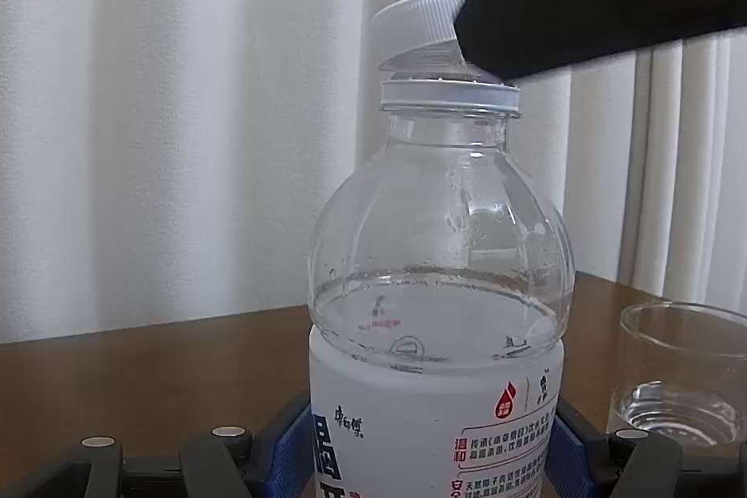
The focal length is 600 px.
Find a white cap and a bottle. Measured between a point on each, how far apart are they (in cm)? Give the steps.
White cap: pixel (418, 25), depth ≈ 11.5 cm
Bottle: pixel (437, 300), depth ≈ 11.2 cm
Difference across the image ≈ 5.6 cm
Depth difference = 11.5 - 11.2 = 0.3 cm
Distance = √(difference across the image² + depth difference²) = √(5.6² + 0.3²) = 5.6 cm
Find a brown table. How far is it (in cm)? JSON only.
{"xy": [31, 403], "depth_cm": 30.0}
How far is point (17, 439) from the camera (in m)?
0.260
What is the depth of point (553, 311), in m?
0.121
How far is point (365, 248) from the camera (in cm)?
11.6
